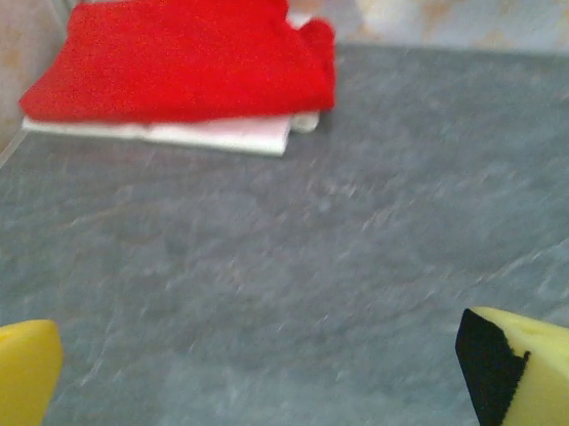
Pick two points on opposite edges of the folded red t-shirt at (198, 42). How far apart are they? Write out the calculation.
Real size ≈ 27.3 cm
Opposite edges: (59, 53), (334, 32)
Size in pixels = √((334 − 59)² + (53 − 32)²) = 276 px
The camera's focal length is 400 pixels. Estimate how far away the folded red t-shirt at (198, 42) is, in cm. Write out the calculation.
Distance from the camera = focal length × real size ÷ size in pixels = 400 × 27.3 ÷ 276 = 39.6 cm
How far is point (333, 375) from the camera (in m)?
0.23
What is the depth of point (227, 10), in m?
0.42
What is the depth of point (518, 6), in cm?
42.5
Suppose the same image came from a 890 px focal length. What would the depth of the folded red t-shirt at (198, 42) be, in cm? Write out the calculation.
Distance from the camera = focal length × real size ÷ size in pixels = 890 × 27.3 ÷ 276 = 88.0 cm
